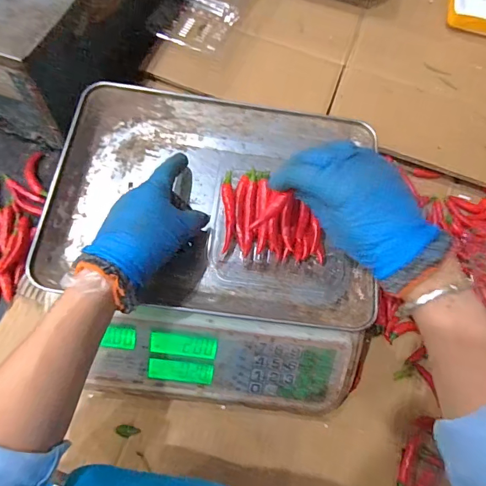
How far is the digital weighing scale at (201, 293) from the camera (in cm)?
45.4
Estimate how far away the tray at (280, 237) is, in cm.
40.4
